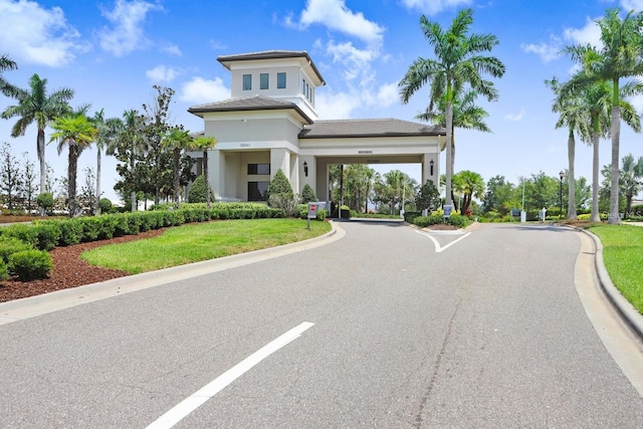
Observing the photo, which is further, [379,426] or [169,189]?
[169,189]

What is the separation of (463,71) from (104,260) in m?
23.5

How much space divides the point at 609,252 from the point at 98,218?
15.4 meters

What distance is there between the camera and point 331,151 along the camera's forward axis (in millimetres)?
35375

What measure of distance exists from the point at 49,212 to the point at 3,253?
35816mm

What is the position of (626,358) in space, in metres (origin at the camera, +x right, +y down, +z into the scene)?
(3.38, 1.59, 4.84)

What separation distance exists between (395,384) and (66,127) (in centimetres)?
2037

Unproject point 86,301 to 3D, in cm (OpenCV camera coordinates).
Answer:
(-373, 139, 696)

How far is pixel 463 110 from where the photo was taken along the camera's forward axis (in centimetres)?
3709

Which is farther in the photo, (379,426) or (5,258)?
(5,258)

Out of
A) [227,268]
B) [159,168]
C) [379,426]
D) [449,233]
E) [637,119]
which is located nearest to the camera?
[379,426]

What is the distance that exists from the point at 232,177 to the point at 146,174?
22.8ft

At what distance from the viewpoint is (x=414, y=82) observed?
28156 millimetres

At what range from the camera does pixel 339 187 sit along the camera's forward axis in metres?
69.4

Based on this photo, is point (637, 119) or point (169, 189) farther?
point (169, 189)

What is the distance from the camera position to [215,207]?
27.4m

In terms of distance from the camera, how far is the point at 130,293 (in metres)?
7.52

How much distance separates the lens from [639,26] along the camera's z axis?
2545 cm

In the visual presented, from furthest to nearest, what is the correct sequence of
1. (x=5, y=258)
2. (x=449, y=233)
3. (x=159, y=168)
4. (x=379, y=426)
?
(x=159, y=168), (x=449, y=233), (x=5, y=258), (x=379, y=426)

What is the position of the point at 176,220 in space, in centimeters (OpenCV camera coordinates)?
(-633, 26, 1905)

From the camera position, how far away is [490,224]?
3222 centimetres

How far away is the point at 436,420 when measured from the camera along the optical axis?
3.37 meters

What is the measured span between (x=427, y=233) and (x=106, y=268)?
15.6 metres
